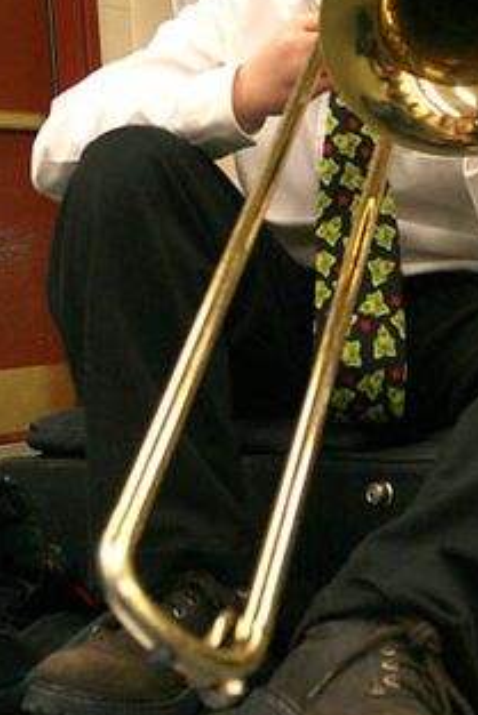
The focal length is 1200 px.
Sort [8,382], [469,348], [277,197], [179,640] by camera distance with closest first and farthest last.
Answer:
[179,640], [469,348], [277,197], [8,382]

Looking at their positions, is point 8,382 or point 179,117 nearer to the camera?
point 179,117

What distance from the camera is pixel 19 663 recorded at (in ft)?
3.47

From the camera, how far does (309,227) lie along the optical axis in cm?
127

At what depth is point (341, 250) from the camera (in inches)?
44.6

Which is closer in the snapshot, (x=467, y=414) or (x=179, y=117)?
(x=467, y=414)

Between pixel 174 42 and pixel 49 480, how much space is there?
0.50 metres

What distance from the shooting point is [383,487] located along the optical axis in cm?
107

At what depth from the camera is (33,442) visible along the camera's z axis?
1.34m

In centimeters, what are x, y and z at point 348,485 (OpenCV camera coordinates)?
(10, 12, 109)

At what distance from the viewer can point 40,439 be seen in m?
1.33

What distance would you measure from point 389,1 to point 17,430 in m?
2.54

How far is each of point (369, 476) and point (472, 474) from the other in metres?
0.23

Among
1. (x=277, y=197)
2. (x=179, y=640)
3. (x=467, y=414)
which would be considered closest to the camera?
(x=179, y=640)

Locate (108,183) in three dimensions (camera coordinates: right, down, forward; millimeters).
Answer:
(-112, -150, 1042)

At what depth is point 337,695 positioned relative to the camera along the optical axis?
772mm

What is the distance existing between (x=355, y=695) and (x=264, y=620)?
15 centimetres

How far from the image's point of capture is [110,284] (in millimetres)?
1028

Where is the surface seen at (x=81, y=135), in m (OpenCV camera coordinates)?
(-0.15, -0.22, 1.18)

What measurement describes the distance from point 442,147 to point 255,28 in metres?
0.50

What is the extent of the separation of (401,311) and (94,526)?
1.12ft

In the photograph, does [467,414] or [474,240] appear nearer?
[467,414]

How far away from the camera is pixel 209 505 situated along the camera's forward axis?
103cm
